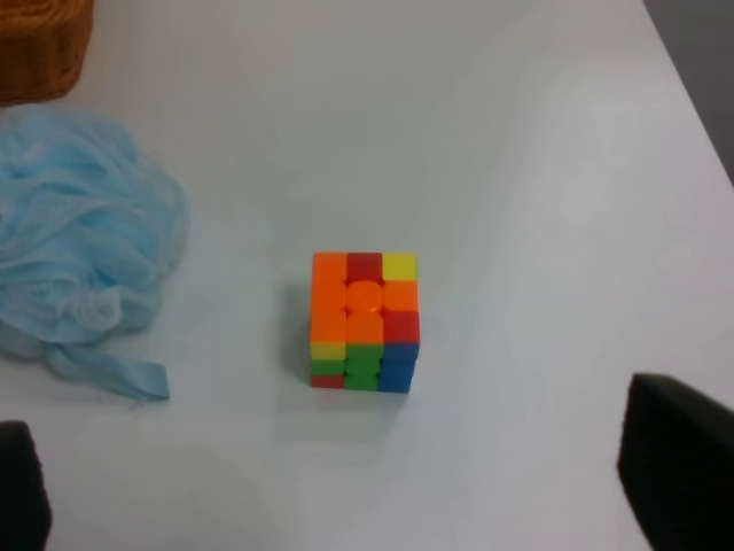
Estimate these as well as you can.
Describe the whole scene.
A multicoloured puzzle cube sits near the middle of a plain, pale tabletop. To its left is a crumpled light blue mesh item with a strip trailing from it, and part of a brown woven object shows in the top left corner. Dark gripper fingers are visible at the lower left and lower right edges.
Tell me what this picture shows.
It shows a colourful puzzle cube on a pale table, with a light blue mesh bundle and part of a brown woven object to the left and dark gripper fingers at the edges.
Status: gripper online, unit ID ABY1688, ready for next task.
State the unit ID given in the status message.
The unit ID is ABY1688.
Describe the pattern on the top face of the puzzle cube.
It is a grid of coloured squares, mostly orange with some red and one yellow.
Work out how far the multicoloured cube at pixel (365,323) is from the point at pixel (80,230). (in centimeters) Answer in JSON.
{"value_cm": 14}
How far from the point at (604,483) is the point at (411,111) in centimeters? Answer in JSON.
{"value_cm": 25}
